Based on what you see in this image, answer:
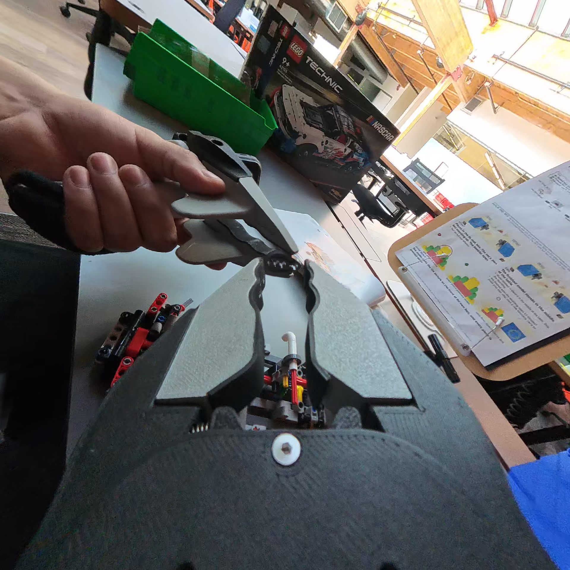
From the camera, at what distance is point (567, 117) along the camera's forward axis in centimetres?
452.0

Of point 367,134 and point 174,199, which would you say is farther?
point 367,134

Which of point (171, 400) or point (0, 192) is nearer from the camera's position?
point (171, 400)

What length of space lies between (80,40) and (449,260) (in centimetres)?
335.0

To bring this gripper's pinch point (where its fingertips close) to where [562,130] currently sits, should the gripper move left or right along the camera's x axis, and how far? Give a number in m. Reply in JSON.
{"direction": "right", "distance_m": 5.528}

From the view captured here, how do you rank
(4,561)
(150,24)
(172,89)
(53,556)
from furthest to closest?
(150,24)
(172,89)
(4,561)
(53,556)

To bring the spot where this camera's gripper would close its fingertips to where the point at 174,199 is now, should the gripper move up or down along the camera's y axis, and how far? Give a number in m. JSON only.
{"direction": "up", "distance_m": 0.046}

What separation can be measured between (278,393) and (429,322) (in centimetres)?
53.5

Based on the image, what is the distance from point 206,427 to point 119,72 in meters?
0.72

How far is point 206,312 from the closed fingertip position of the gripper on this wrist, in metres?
0.07

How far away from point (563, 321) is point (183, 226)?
636mm

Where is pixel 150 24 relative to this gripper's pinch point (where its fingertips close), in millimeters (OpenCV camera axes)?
(-303, -573, 386)

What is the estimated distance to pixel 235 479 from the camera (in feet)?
0.15

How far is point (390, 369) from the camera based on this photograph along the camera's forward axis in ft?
0.23

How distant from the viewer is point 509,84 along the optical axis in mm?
4971

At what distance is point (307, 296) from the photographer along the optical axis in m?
0.11

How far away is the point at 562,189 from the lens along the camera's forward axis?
20.24 inches

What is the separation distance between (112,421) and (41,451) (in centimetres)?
23.0

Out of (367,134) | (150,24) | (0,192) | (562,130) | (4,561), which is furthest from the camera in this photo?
(562,130)

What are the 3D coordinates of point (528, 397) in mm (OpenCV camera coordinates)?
(1434, 660, 1408)

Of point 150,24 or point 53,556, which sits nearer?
point 53,556

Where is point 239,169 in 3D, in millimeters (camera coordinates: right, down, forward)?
(-32, -81, 166)

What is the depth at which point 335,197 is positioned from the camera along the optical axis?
32.72 inches

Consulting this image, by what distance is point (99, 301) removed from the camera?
0.690 ft

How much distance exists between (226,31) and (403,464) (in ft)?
13.11

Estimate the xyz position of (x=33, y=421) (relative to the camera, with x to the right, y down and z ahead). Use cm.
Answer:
(-20.6, 11.2, 19.6)

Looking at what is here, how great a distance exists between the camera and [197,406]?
0.202 ft
